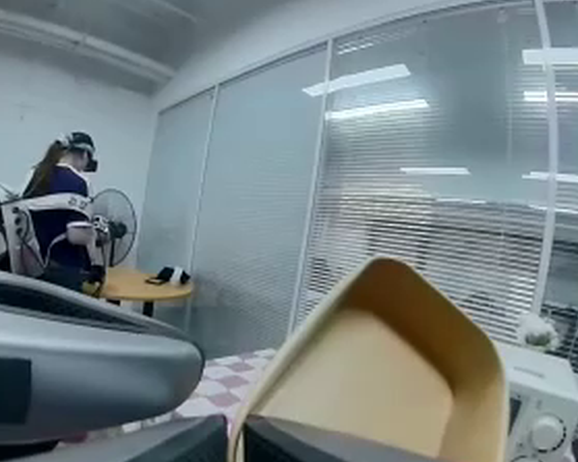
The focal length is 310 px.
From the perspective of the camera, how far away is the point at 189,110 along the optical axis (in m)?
2.80

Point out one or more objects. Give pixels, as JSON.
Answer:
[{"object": "microwave", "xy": [543, 415]}, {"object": "container", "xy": [398, 365]}]

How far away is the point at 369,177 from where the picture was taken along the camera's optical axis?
4.991ft

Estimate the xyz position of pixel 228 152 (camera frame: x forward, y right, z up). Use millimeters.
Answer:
(2299, -440, 597)

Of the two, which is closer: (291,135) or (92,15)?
(291,135)

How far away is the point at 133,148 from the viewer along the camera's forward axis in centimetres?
323.1

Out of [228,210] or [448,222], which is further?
[228,210]

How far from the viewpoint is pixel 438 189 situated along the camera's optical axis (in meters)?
1.30

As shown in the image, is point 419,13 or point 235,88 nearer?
point 419,13

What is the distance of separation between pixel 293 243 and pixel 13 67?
3375 mm

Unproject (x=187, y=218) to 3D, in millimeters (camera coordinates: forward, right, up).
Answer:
(2563, -857, 116)

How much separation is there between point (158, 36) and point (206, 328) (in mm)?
3241

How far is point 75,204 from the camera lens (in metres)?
1.22

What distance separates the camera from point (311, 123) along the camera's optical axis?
180.2cm

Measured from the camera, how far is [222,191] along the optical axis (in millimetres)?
2279

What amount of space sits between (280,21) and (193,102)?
3.675ft

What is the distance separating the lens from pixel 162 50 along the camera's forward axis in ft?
10.43

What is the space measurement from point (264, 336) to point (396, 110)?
1.43 metres
